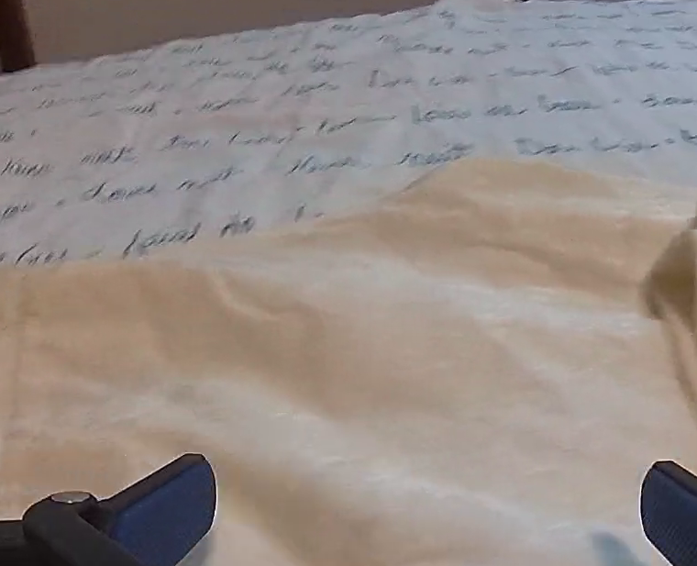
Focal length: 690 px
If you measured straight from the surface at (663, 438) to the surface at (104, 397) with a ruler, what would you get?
~18.1 centimetres.
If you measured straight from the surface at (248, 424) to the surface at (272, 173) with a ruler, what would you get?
~19.2 centimetres.
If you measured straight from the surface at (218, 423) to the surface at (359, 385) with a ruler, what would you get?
~4.5 centimetres.
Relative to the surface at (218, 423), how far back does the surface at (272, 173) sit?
~16.2 centimetres.
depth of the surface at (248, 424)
~20.3 centimetres.
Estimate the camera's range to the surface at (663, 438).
~18.3 centimetres.
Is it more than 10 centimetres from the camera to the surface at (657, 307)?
Yes.
